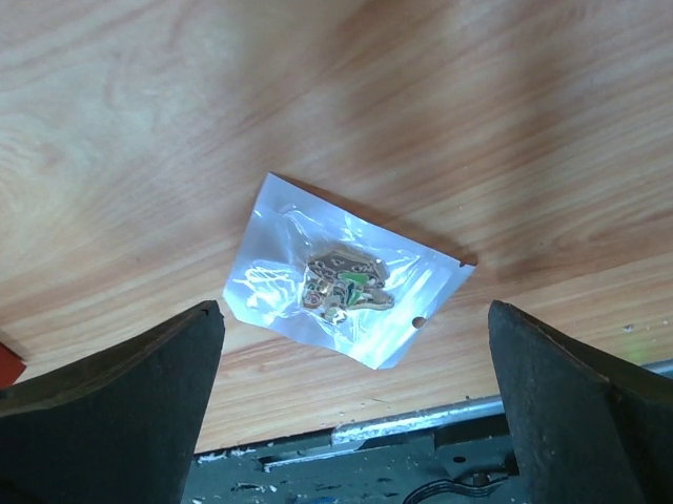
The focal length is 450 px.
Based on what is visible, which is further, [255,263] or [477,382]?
[477,382]

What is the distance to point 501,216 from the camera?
0.14 m

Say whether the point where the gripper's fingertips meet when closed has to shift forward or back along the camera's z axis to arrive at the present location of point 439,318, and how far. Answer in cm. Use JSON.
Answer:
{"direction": "forward", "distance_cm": 2.2}

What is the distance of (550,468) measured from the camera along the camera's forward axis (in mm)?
93

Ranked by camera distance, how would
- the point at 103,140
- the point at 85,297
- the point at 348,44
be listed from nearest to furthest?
the point at 348,44 < the point at 103,140 < the point at 85,297

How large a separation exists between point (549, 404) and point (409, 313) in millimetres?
74

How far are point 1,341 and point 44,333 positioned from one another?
0.03 meters

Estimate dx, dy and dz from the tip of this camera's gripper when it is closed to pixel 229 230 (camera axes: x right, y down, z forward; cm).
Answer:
(-3.7, -2.5, 0.7)

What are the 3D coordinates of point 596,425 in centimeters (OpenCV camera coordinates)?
(4.4, 3.0, 7.4)

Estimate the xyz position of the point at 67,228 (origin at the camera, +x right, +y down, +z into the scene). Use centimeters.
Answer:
(-9.6, -0.8, 16.5)

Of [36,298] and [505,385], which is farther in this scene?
[36,298]

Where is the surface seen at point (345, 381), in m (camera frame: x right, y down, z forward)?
(0.004, 0.058, 0.204)

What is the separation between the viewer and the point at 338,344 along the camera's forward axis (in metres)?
0.18

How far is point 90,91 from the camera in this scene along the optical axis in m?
0.13

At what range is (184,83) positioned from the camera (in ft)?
0.41

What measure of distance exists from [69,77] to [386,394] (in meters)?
0.17

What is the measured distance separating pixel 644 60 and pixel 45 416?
14.2cm

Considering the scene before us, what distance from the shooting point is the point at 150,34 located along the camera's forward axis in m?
0.12

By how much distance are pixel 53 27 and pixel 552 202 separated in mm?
147

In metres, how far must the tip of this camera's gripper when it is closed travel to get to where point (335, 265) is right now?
0.01

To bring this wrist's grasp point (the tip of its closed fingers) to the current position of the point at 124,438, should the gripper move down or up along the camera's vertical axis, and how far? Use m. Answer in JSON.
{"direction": "down", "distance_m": 0.017}

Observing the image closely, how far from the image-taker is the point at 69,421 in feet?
0.22

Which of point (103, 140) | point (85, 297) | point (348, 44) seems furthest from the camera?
point (85, 297)

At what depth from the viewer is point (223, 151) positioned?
0.452 ft

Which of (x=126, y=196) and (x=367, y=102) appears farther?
(x=126, y=196)

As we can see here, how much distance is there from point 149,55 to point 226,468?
0.23 meters

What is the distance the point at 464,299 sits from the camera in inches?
6.44
